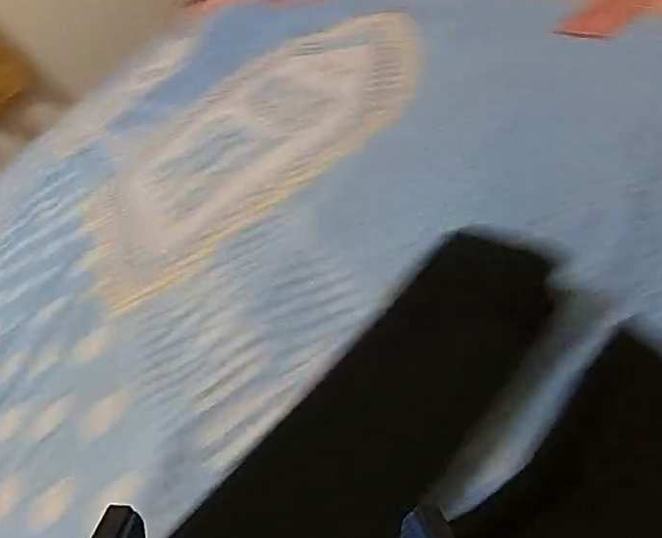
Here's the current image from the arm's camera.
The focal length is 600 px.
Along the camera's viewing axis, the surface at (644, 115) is 10.4 inches out.
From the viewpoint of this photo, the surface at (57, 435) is 12.8 inches away.
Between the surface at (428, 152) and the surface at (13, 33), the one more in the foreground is the surface at (428, 152).
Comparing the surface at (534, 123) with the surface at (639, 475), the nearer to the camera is the surface at (639, 475).
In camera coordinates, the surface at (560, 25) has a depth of 14.4 inches.
